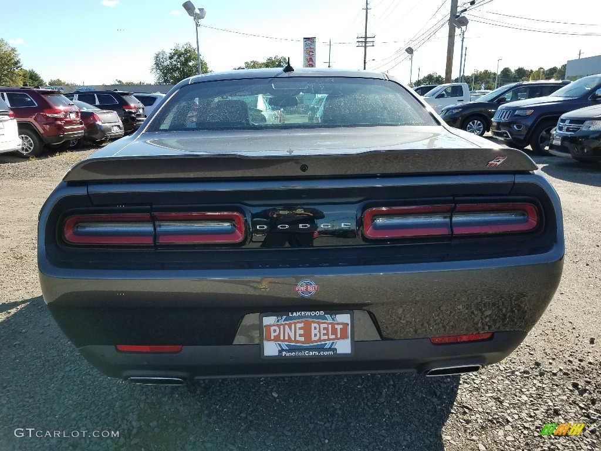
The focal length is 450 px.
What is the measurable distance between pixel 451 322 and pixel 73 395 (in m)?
1.89

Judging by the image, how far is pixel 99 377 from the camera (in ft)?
7.98

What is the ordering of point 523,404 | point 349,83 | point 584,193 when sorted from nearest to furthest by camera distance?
point 523,404 < point 349,83 < point 584,193

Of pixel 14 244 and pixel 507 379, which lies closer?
pixel 507 379

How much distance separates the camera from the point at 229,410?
217 centimetres

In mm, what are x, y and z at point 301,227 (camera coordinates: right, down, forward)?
(5, 8, 1654)

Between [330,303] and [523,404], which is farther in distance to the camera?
[523,404]

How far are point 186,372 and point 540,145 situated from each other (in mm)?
10951

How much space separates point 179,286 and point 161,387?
103cm

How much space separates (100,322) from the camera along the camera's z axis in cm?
170

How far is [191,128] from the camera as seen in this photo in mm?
2520

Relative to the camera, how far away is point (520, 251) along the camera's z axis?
170 cm

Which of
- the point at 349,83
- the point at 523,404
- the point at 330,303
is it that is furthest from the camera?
the point at 349,83

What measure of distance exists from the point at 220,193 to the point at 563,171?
29.1 ft

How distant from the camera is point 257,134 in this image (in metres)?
2.22

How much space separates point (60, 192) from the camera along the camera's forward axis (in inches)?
65.9

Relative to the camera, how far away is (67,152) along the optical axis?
500 inches

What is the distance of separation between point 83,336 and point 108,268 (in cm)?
33

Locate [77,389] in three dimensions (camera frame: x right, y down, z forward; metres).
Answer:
(-1.16, 0.85, 2.32)

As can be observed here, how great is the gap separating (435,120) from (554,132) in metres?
7.84

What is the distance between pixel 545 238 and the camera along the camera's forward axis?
1.74 metres

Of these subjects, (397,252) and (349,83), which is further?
(349,83)

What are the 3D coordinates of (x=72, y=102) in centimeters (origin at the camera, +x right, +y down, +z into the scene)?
(-653, -352, 1277)
